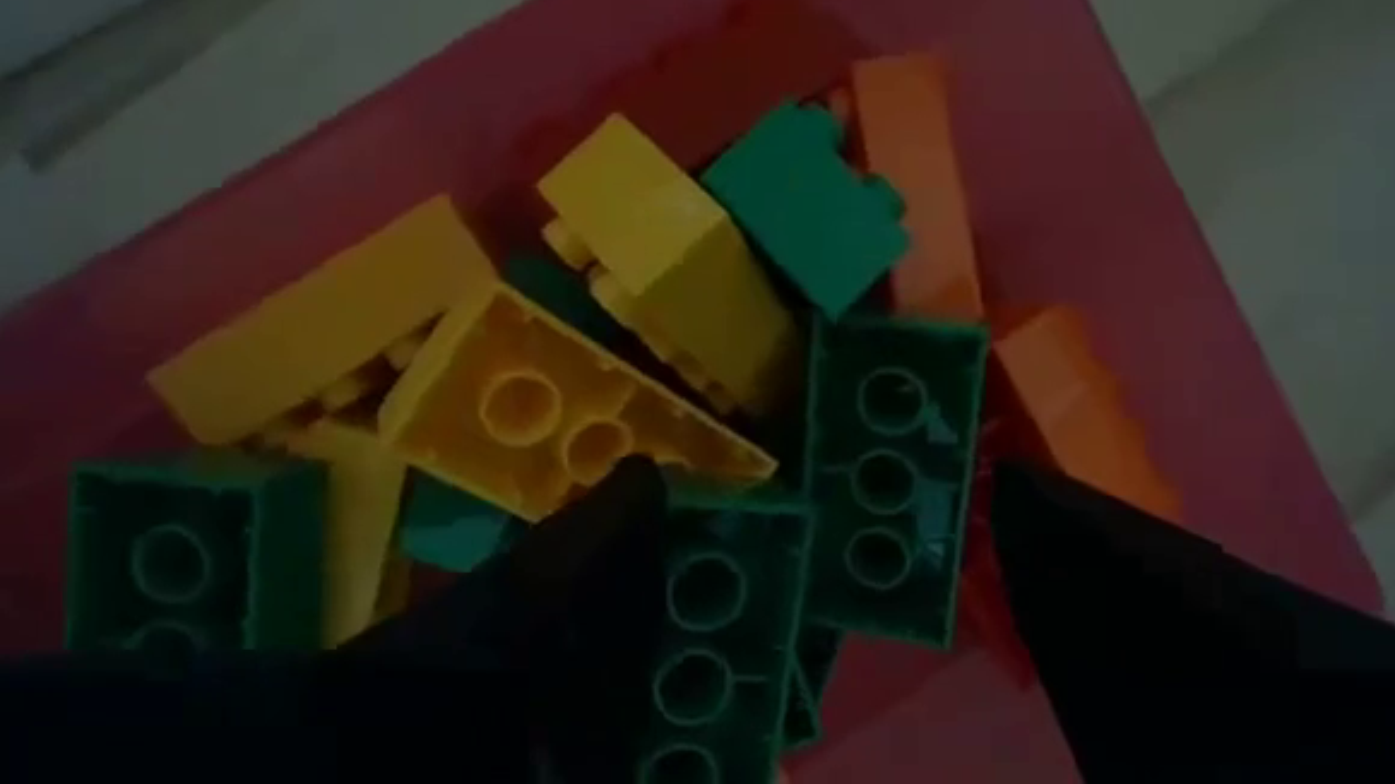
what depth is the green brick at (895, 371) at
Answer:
roughly 5.5 in
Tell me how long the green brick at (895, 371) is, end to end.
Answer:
roughly 2.2 in
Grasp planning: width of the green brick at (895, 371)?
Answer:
roughly 1.2 in
